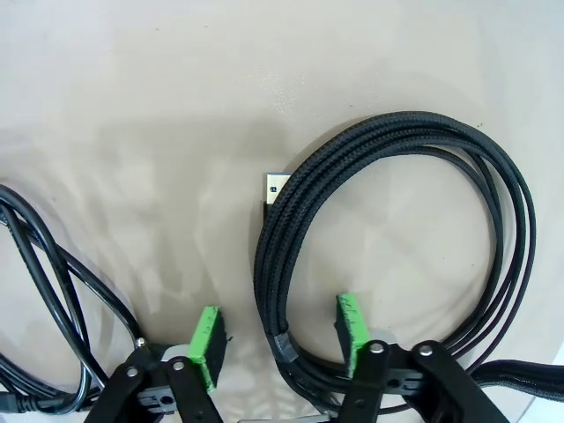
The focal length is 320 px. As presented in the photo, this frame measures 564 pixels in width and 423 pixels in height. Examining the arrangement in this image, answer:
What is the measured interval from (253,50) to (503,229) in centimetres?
17.3

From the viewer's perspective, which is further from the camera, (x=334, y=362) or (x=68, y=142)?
(x=334, y=362)

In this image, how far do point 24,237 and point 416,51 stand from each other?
18.7 centimetres

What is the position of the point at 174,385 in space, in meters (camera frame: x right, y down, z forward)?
(-0.036, 0.050, 0.088)

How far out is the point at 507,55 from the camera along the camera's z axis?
0.422 feet

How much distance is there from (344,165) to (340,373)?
12.1 cm

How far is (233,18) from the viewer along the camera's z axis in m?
0.11

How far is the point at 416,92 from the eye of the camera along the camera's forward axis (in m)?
0.13

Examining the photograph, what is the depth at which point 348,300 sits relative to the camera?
14.2 centimetres

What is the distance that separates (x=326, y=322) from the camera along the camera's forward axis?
0.16 m

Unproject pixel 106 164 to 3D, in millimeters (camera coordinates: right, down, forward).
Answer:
(-76, -26, 117)

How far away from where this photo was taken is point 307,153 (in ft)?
0.43

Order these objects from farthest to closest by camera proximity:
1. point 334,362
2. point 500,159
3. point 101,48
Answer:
point 334,362
point 500,159
point 101,48

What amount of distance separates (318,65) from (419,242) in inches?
3.95

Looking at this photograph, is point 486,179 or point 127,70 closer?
point 127,70

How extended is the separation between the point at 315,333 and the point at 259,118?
0.11 m

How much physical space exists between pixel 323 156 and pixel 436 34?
0.284 ft

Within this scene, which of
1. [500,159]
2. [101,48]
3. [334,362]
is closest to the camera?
[101,48]

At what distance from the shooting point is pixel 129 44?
0.334ft

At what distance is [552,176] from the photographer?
16.2cm

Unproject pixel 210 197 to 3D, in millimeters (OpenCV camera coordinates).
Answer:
(-33, -12, 130)

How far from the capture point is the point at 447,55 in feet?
0.41
